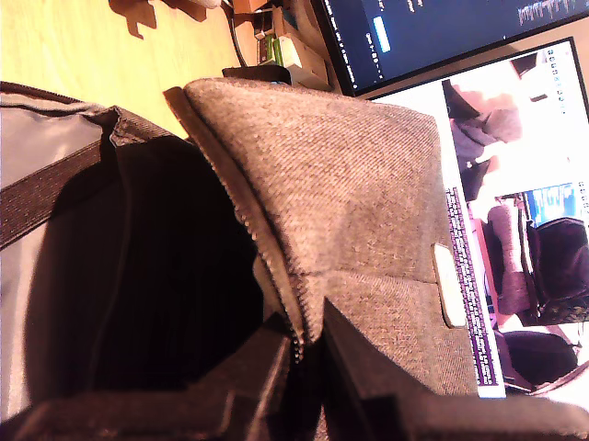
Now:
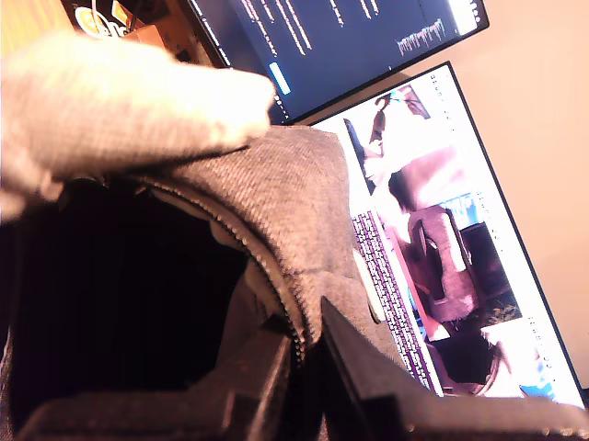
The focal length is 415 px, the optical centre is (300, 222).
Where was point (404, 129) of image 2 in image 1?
[509, 104]
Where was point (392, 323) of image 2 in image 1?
[462, 305]
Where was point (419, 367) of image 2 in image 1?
[482, 352]
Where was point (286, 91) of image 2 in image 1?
[385, 49]
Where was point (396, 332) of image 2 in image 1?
[464, 314]
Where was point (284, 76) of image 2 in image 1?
[387, 33]
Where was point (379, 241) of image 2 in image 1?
[461, 220]
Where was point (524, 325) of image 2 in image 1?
out of view
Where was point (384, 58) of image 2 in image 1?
[500, 25]
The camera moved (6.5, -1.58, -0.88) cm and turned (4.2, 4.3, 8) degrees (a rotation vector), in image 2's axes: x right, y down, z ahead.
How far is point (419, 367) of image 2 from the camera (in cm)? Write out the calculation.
In image 1: (482, 352)
Lens distortion: small
With the camera's turn undone = (482, 352) rotated by (-4.2, -4.3, -8) degrees = (468, 357)
Parallax in x = 468 - 419 = 49 px
Pixels from centre = 468 - 300 = 168 px
Depth = (focal length * move right - pixels from centre * move ahead) / parallax = (415 * 6.5 - 168 * (-0.88)) / 49 = (2697.5 - (-147.84)) / 49 = 2845.34 / 49 = 58.1 cm
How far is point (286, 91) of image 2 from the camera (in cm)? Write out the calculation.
In image 1: (385, 49)
Lens distortion: small
With the camera's turn undone = (385, 49) rotated by (-4.2, -4.3, -8) degrees = (329, 78)
Parallax in x = 329 - 286 = 43 px
Pixels from centre = 329 - 300 = 29 px
Depth = (focal length * move right - pixels from centre * move ahead) / parallax = (415 * 6.5 - 29 * (-0.88)) / 43 = (2697.5 - (-25.52)) / 43 = 2723.02 / 43 = 63.3 cm
